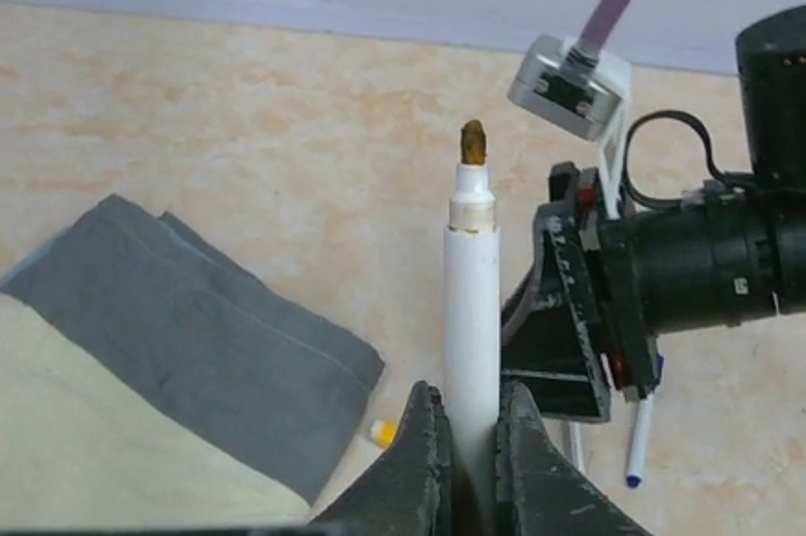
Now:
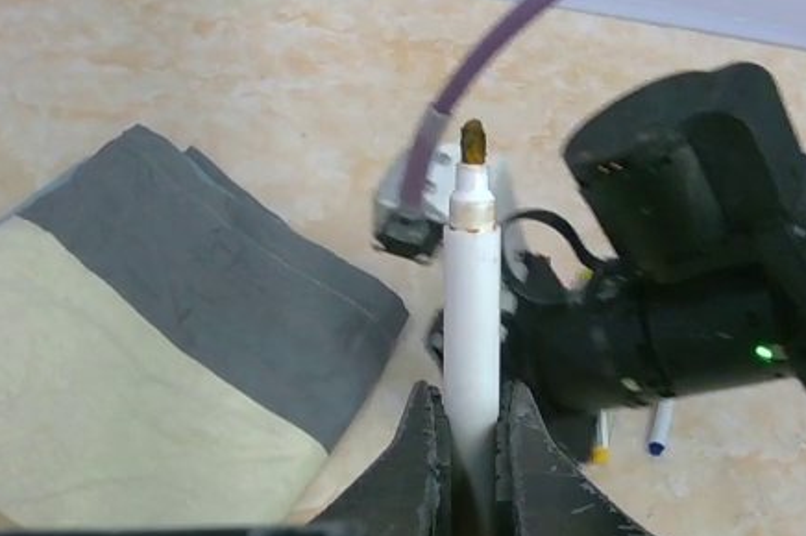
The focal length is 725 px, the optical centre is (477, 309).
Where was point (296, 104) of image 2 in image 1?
[268, 163]
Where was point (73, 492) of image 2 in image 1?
out of view
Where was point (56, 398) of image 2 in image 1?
[40, 469]
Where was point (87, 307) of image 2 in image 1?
[69, 377]
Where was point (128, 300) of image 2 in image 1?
[108, 367]
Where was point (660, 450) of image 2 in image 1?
[637, 482]
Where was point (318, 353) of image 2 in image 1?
[297, 409]
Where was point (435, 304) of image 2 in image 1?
[412, 351]
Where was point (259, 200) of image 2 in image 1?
[235, 259]
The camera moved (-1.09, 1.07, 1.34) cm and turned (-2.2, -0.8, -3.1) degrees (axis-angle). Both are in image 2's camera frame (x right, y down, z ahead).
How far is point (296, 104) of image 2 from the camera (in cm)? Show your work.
Match in image 1: (268, 163)
Lens distortion: small
With the camera's turn undone = (268, 163) rotated by (2.2, 0.8, 3.1) degrees = (286, 124)
Shift in y = 124 - 104 = 20 px
Pixels from centre = 124 - 309 = -185 px
Depth = (focal length · move down - pixels from centre · move ahead) / shift = (725 · 1.07 - (-185) · 1.34) / 20 = (775.75 - (-247.9)) / 20 = 1023.65 / 20 = 51.2 cm
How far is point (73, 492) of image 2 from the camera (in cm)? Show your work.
Match in image 1: out of view, so can't triangulate
Depth ≈ 31.8 cm
